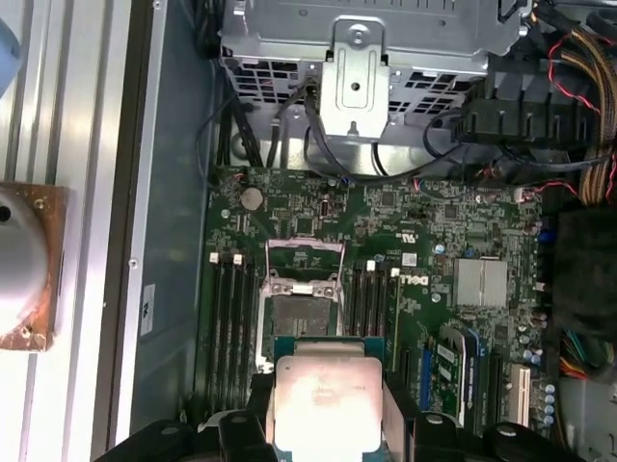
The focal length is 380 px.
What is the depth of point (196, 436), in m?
0.105
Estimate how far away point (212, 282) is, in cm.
34.1
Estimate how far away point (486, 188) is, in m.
0.346
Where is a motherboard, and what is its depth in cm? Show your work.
Pixel: (418, 264)
Edges: (202, 289), (541, 313)
Size in the image = √((541 − 202)² + (313 − 289)²) = 340 px
True size ≈ 30.5 cm
Distance = focal length × true size / size in the image = 380 × 30.5 / 340 = 34.1 cm
